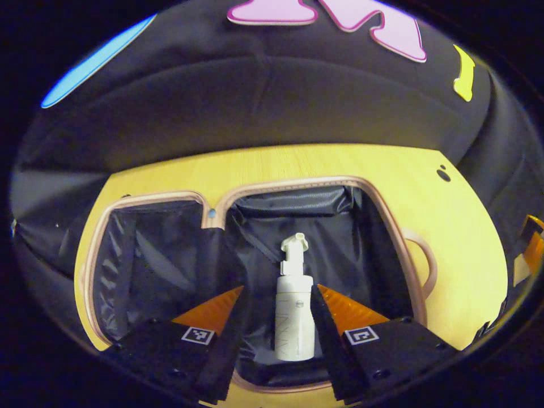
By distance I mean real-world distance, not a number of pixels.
point-to-point distance pixel (x=158, y=169)–pixel (x=386, y=132) - 60.5 centimetres
camera-to-pixel (x=321, y=162) distance - 40.8 centimetres
pixel (x=246, y=171) distance to camera - 39.7 centimetres
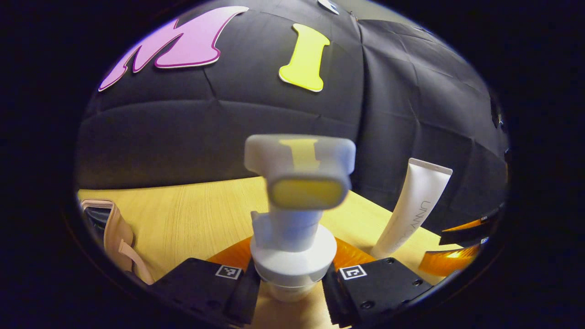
point-to-point distance pixel (x=285, y=243)–pixel (x=196, y=236) - 22.9 centimetres
camera-to-pixel (x=374, y=254) distance - 17.7 centimetres
pixel (x=196, y=236) distance to camera - 18.9 centimetres
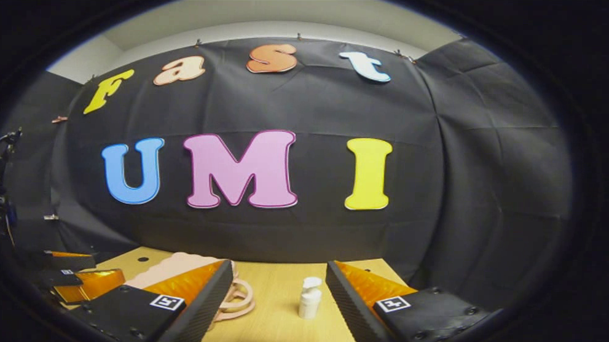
point-to-point distance pixel (x=298, y=104)–pixel (x=233, y=226) - 47.1 centimetres
camera-to-pixel (x=298, y=226) distance - 55.6 centimetres
pixel (x=298, y=104) distance to camera - 51.3 centimetres
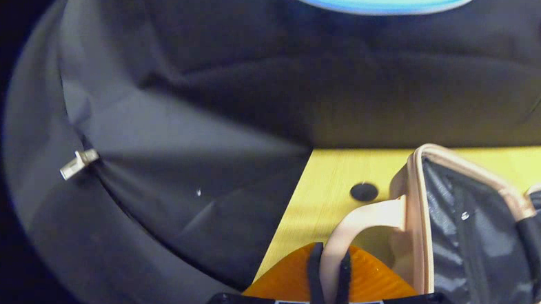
point-to-point distance pixel (x=290, y=223)–pixel (x=378, y=41) - 37.4 centimetres
camera-to-pixel (x=241, y=131) distance - 48.3 centimetres
pixel (x=425, y=17) distance to camera - 17.9 centimetres
